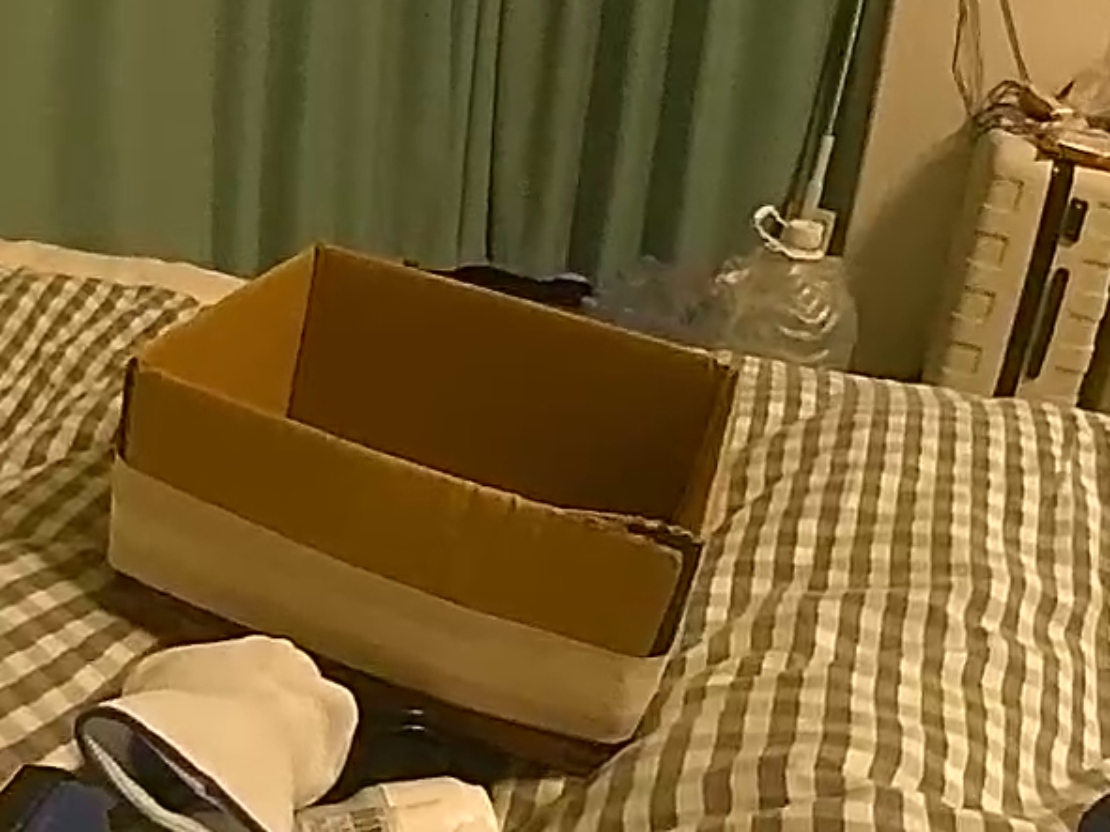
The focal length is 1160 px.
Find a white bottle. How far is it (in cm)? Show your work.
Position in the image: (780, 293)
Opposite edges: (717, 274), (851, 293)
Size in the image = sqrt((851 - 717)^2 + (293 - 274)^2) = 135 px
Real size ≈ 22.5 cm
Depth = focal length * real size / size in the image = 1160 * 22.5 / 135 = 193.3 cm
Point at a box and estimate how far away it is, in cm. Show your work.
Position in the image: (457, 547)
Opposite edges: (127, 400), (697, 565)
Size in the image = sqrt((697 - 127)^2 + (565 - 400)^2) = 593 px
Real size ≈ 21.0 cm
Depth = focal length * real size / size in the image = 1160 * 21.0 / 593 = 41.1 cm
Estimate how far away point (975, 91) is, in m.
2.162
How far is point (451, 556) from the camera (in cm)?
39.0
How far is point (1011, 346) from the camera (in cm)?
195.0
